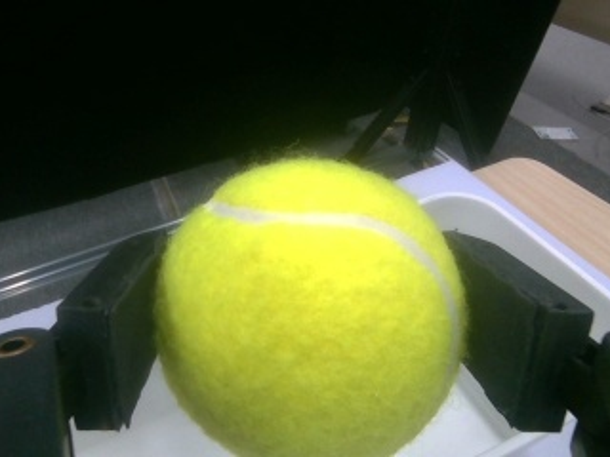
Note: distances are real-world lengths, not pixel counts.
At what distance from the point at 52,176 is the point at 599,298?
3.837ft

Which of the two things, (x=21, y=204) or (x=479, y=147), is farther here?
(x=479, y=147)

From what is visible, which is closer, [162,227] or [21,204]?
[21,204]

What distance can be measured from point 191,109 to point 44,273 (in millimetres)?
618

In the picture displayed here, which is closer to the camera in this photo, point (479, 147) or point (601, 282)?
point (601, 282)

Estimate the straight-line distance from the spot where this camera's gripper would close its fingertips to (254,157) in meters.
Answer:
1.270

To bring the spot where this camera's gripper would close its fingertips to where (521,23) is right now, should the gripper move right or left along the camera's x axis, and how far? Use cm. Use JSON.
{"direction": "right", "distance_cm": 55.4}

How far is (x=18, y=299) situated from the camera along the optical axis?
103.8cm

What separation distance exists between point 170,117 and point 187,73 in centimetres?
12.8

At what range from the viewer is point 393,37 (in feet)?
3.909

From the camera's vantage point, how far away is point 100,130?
999 mm

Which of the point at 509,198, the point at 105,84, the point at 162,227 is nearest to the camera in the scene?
the point at 509,198

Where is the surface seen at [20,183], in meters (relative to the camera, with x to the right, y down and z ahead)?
(-0.738, -0.116, 1.004)

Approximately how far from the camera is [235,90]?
1090 millimetres

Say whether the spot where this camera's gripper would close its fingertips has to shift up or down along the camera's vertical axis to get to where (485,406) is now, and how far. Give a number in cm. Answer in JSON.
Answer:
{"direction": "down", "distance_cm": 8.7}

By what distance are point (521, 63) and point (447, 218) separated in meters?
1.173

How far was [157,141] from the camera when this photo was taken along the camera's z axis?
1.093 m

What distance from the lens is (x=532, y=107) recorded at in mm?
1832

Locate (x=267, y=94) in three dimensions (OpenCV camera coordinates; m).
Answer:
(-0.106, -0.374, 1.147)

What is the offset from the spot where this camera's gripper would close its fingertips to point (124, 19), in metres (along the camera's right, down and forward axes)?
(-0.386, -0.456, 0.741)

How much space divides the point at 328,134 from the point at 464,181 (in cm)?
124.9

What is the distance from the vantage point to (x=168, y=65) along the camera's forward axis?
37.93 inches

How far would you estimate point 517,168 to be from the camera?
0.415 metres

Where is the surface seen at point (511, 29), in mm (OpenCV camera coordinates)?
(539, -523, 1135)

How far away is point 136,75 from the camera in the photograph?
94.6 centimetres

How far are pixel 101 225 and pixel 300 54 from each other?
776 millimetres

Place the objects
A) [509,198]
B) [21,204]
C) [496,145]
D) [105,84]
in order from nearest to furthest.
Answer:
[509,198], [105,84], [21,204], [496,145]
